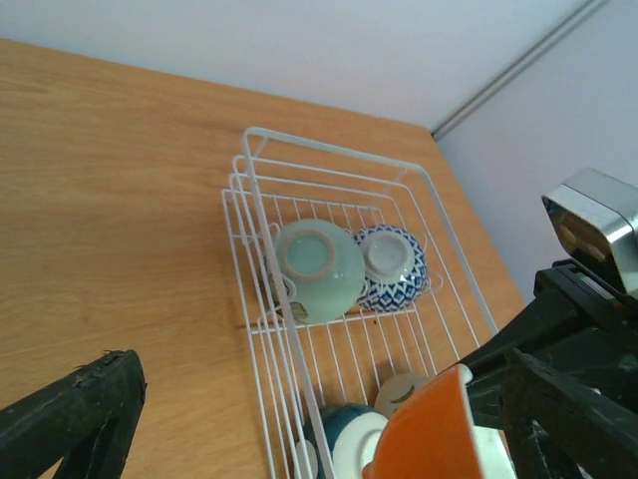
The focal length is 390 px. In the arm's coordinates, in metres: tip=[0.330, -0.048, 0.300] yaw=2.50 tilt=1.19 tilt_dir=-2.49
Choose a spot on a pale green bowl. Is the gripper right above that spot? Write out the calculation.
Pale green bowl: at (320, 258)
Where the gripper would land: (99, 477)
Gap right in the image ≈ 0.123 m
Gap up in the image ≈ 0.183 m
Image right, in the arm's axes = (cos(yaw), sin(yaw)) = (cos(2.50), sin(2.50)) = (-0.801, 0.598)
Image up, in the arm's axes = (-sin(yaw), cos(yaw)) = (-0.598, -0.801)
Move = gap right * image right + gap up * image up = 0.123 * (-0.801, 0.598) + 0.183 * (-0.598, -0.801) = (-0.208, -0.073) m
Goal = tip + move = (0.330, -0.048) + (-0.208, -0.073) = (0.122, -0.121) m
Length of the move = sqrt((-0.208)^2 + (-0.073)^2) = 0.220 m
Lined up (within 0.02 m)? 0.220 >= 0.02, so no
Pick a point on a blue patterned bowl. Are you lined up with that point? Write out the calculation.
Blue patterned bowl: at (393, 253)
Where the gripper would land: (99, 477)
Gap right in the image ≈ 0.233 m
Gap up in the image ≈ 0.238 m
Image right, in the arm's axes = (cos(yaw), sin(yaw)) = (cos(2.50), sin(2.50)) = (-0.801, 0.598)
Image up, in the arm's axes = (-sin(yaw), cos(yaw)) = (-0.598, -0.801)
Move = gap right * image right + gap up * image up = 0.233 * (-0.801, 0.598) + 0.238 * (-0.598, -0.801) = (-0.329, -0.051) m
Goal = tip + move = (0.330, -0.048) + (-0.329, -0.051) = (0.001, -0.099) m
Length of the move = sqrt((-0.329)^2 + (-0.051)^2) = 0.333 m
Lined up (within 0.02 m)? 0.333 >= 0.02, so no
